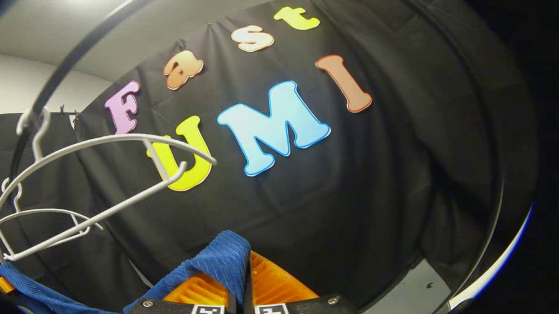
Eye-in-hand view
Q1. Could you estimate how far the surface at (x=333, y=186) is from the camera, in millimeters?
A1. It's about 640 mm away.

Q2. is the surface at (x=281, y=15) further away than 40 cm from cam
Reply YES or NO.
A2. YES.

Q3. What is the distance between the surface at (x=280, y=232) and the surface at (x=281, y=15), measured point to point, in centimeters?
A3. I'd say 110.2 cm.

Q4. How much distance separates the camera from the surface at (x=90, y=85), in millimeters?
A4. Approximately 1069 mm.

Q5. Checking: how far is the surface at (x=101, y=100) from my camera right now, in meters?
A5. 0.725 m.

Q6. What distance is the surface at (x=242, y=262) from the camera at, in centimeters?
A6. Depth: 11.1 cm.

